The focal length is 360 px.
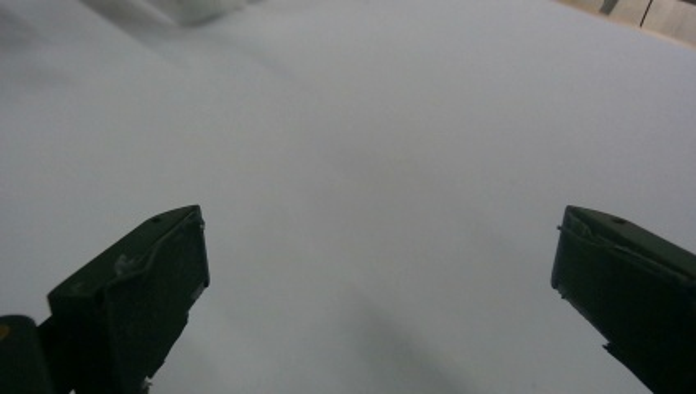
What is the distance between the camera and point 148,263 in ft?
0.220

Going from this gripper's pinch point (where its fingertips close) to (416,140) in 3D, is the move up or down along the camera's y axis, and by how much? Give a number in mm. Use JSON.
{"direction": "up", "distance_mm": 41}

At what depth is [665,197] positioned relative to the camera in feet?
0.665

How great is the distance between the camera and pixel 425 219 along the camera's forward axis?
18.6 cm

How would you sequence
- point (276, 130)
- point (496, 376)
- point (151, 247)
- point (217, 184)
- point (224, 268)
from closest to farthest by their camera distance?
point (151, 247), point (496, 376), point (224, 268), point (217, 184), point (276, 130)

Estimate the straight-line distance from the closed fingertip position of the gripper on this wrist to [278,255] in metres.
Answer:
0.075

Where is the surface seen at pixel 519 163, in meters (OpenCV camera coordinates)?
(0.103, -0.020, 0.213)

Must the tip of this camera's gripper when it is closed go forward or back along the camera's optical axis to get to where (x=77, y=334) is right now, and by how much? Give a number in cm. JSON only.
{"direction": "back", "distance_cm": 5.5}

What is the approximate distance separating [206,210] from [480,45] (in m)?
0.244

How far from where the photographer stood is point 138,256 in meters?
0.067

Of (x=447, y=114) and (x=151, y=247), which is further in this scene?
(x=447, y=114)

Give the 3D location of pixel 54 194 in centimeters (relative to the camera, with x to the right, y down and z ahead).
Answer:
(-15.3, -0.1, 18.6)

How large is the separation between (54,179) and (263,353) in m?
0.151

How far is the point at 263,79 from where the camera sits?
0.812 feet

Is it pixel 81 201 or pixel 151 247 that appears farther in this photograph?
pixel 81 201

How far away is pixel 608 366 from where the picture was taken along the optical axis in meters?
0.149

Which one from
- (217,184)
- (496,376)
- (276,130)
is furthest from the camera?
(276,130)

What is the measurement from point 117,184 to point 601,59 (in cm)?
35.5

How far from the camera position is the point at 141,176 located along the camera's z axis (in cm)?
19.5

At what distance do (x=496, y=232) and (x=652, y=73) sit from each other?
0.216 meters

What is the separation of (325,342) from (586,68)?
28.2cm

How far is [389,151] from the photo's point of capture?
0.698 feet

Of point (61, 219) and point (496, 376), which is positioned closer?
point (496, 376)

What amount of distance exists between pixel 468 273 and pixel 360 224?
5.7cm

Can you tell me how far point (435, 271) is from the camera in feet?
0.557

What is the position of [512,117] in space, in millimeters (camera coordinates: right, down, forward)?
(110, -53, 237)

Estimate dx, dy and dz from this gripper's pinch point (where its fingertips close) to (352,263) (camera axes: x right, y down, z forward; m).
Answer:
(-0.007, 0.025, 0.058)
